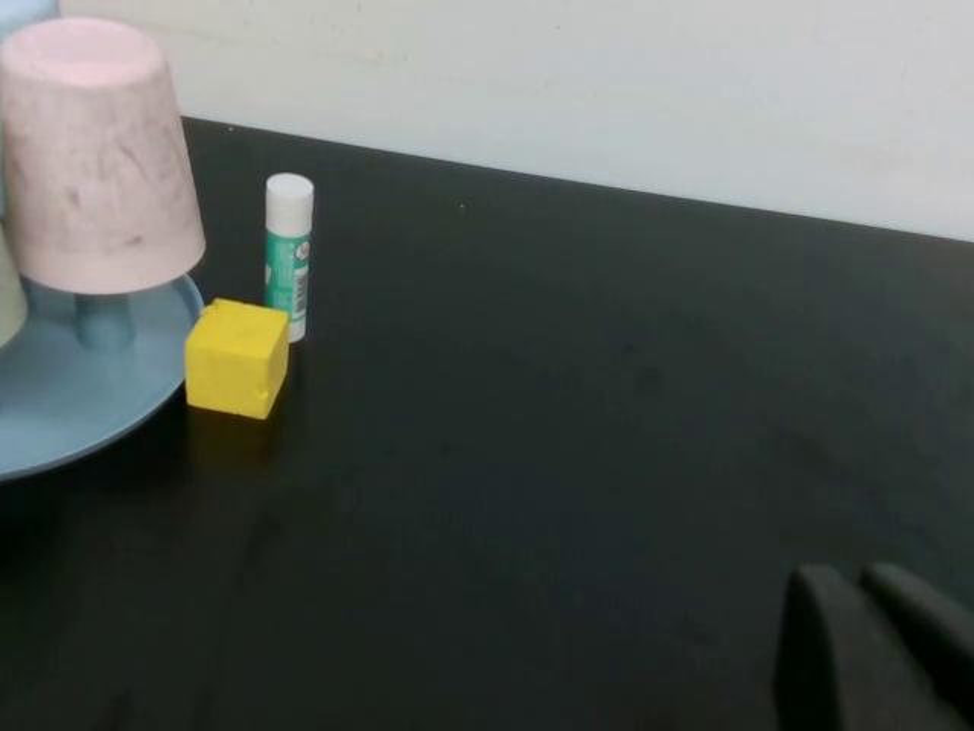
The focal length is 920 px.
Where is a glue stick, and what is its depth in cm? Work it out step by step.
Location: (289, 191)
Edges: (267, 257), (309, 258)
Size in the image = sqrt((309 - 267)**2 + (258 - 257)**2) = 42 px
Actual size ~ 1.8 cm
Distance from the camera = focal length * actual size / size in the image = 920 * 1.8 / 42 = 39.4 cm
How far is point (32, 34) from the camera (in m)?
0.302
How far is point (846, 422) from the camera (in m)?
0.446
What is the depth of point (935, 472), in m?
0.430
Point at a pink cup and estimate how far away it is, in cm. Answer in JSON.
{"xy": [102, 209], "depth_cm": 31.3}
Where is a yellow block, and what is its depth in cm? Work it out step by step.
Location: (238, 341)
Edges: (226, 411), (246, 305)
Size in the image = sqrt((246 - 226)**2 + (411 - 305)**2) = 108 px
Actual size ~ 4.4 cm
Distance from the camera = focal length * actual size / size in the image = 920 * 4.4 / 108 = 37.5 cm
